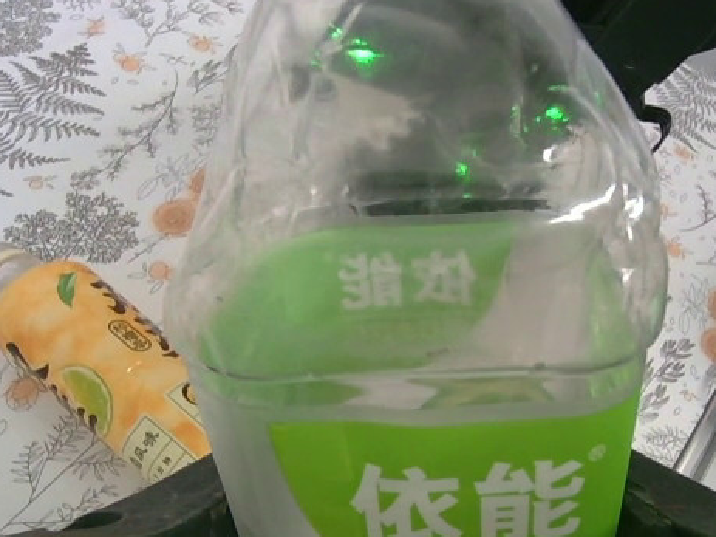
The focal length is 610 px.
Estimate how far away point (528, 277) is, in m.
0.06
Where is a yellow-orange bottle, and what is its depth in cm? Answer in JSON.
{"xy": [88, 364], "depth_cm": 29.9}
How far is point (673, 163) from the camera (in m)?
0.56
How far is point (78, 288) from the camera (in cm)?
31.4
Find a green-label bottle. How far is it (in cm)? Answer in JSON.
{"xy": [421, 469], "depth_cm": 6.7}
